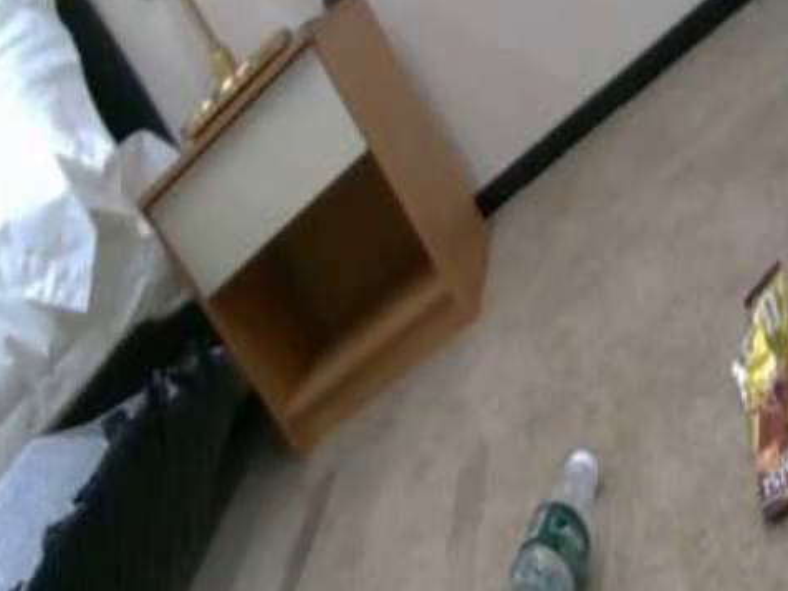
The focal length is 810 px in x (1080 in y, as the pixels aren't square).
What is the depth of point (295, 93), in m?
1.276
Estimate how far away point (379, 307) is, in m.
1.539
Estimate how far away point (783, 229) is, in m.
0.928
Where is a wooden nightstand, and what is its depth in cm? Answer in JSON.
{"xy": [363, 199], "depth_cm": 164.2}
